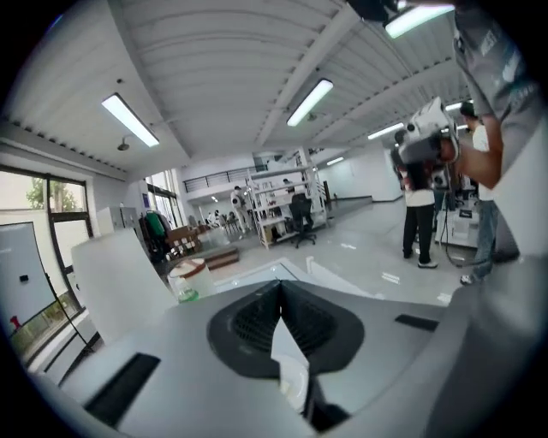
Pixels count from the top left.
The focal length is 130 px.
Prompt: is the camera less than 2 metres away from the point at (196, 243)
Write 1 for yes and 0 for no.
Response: 0

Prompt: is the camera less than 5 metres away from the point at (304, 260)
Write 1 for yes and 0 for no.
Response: 1

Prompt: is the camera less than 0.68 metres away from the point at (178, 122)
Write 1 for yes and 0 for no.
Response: 0

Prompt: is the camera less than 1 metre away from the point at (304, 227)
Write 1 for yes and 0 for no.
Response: 0

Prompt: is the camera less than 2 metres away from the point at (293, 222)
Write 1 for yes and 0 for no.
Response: 0

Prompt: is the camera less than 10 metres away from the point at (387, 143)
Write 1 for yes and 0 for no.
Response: 1

